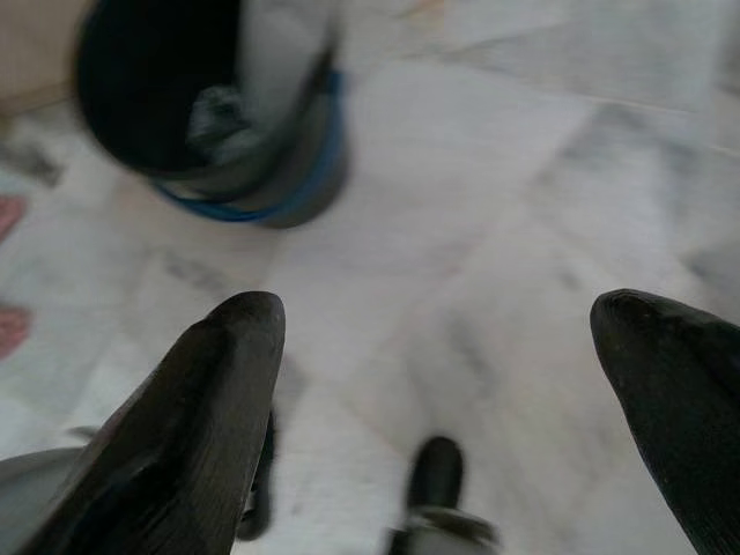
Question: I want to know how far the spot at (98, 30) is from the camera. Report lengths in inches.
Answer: 19.9 inches

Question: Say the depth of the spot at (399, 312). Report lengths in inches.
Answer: 25.8 inches

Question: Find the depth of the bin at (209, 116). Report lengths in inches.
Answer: 26.7 inches

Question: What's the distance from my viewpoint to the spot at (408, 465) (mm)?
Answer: 620 millimeters

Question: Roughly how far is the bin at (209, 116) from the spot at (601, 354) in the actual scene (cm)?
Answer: 68.6 centimeters

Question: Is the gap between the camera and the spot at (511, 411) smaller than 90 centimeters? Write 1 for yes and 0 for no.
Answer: 1

